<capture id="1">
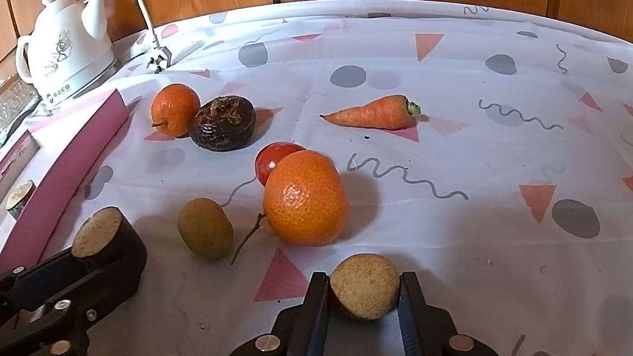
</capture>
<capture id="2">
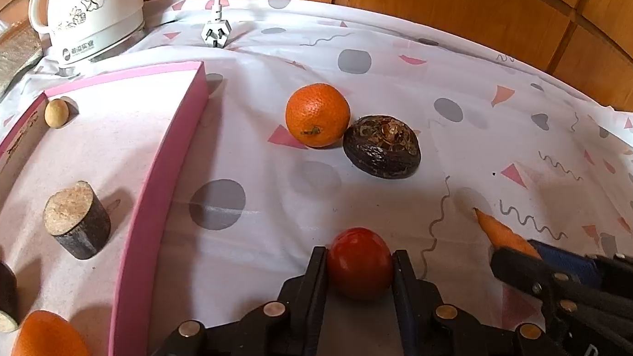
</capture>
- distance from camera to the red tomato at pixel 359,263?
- About 10.3 cm.
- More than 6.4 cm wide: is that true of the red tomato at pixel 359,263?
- No.
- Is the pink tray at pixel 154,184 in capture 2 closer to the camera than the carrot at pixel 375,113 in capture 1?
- Yes.
